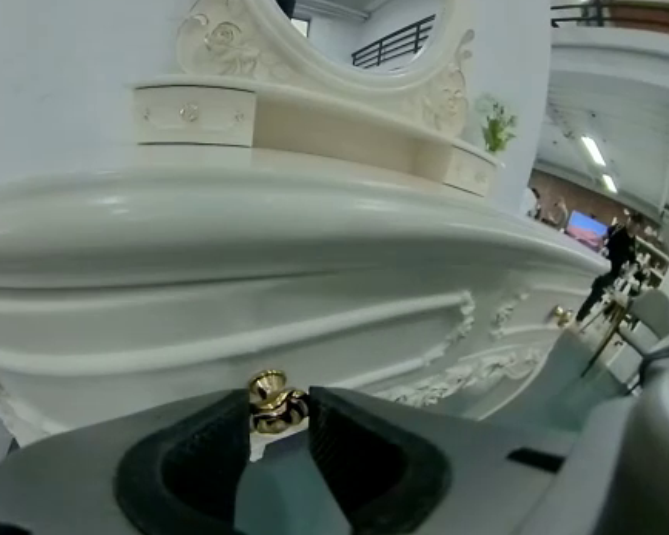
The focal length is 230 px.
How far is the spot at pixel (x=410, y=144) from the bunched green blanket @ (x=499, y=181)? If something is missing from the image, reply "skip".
skip

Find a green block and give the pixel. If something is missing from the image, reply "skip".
skip

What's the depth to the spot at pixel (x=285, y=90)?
27.1 centimeters

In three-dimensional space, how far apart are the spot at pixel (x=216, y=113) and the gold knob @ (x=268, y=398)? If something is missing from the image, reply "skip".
33.2 centimeters

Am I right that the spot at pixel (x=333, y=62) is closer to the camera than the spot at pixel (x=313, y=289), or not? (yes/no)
no

